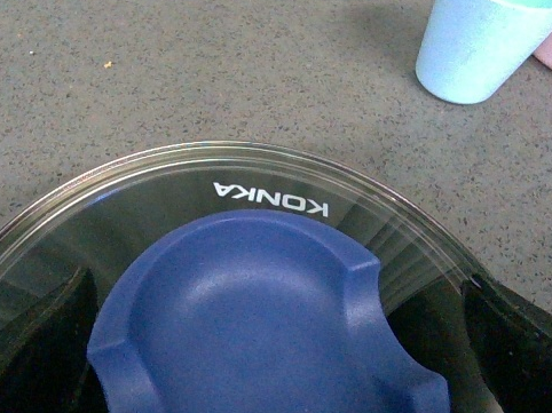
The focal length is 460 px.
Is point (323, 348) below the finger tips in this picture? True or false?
true
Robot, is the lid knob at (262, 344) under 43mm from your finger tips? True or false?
true
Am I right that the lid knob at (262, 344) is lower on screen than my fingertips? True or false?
true
